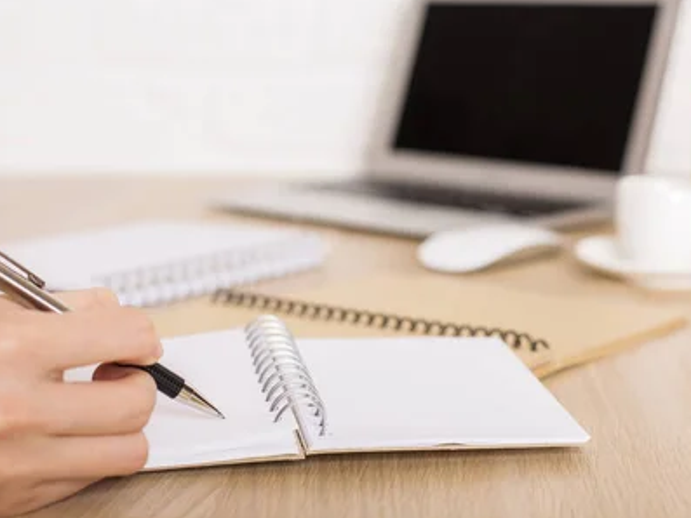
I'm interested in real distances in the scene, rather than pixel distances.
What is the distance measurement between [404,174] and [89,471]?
95 cm

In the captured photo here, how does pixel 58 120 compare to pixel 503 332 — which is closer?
pixel 503 332

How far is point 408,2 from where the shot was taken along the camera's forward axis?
152 cm

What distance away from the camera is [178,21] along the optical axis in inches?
60.3

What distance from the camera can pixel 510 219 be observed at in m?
1.20

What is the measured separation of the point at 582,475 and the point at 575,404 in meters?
0.11

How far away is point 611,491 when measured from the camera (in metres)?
0.58

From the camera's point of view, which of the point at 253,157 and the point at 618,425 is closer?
the point at 618,425

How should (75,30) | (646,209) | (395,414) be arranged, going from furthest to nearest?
(75,30) > (646,209) > (395,414)

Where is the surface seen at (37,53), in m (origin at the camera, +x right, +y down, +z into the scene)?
(-0.39, -0.26, 1.54)

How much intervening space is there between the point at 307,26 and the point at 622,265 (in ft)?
2.19

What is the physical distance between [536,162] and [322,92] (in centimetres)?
34

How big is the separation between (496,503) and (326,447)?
9 centimetres

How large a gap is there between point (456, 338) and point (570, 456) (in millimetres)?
173

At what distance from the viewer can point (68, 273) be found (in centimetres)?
91

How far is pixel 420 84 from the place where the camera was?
1479 mm

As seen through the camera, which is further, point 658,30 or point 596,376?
point 658,30

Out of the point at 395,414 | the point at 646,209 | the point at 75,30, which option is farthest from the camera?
the point at 75,30

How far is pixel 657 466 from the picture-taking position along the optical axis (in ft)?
2.00

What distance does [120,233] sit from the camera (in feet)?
3.49

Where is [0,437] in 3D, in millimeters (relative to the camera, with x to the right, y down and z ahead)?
(-150, 78, 534)

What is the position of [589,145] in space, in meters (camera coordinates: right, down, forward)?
(0.26, -0.12, 1.30)

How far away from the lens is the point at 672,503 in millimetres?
565
